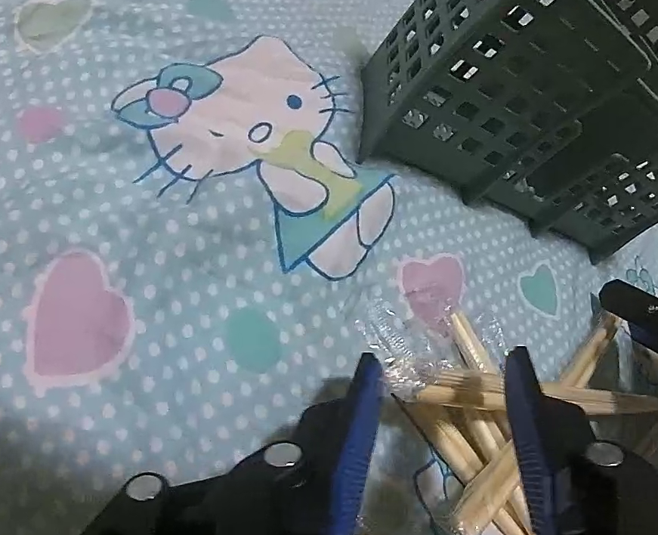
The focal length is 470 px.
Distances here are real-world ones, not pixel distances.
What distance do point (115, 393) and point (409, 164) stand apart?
0.478ft

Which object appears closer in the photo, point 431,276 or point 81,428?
point 81,428

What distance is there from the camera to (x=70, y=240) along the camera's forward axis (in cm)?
11.4

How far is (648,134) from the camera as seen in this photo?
0.16 meters

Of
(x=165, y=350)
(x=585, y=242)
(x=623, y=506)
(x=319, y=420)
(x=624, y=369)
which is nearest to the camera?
(x=623, y=506)

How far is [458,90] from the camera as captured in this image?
6.18 inches

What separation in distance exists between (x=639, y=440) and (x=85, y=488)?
247 mm

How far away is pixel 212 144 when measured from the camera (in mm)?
149

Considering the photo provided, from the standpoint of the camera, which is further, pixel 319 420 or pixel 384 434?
pixel 384 434

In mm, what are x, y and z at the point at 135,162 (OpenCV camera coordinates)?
(-61, -31, 133)

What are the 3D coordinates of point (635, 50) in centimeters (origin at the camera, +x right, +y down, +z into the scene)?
(10.4, -7.9, 12.5)

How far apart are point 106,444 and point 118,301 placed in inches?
1.44

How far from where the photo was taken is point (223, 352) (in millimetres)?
123

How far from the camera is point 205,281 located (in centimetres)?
12.9

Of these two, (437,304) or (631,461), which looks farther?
(437,304)

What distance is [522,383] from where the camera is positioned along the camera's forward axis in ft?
0.33

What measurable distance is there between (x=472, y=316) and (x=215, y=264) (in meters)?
0.10

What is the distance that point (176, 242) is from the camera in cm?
12.9

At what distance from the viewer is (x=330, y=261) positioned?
0.15 metres

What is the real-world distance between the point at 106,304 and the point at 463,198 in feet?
0.51

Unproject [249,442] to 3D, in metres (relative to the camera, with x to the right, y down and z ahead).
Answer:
(-0.022, 0.045, 0.116)

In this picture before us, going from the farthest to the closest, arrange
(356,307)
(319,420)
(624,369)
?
(624,369), (356,307), (319,420)

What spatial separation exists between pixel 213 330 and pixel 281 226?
0.136 ft
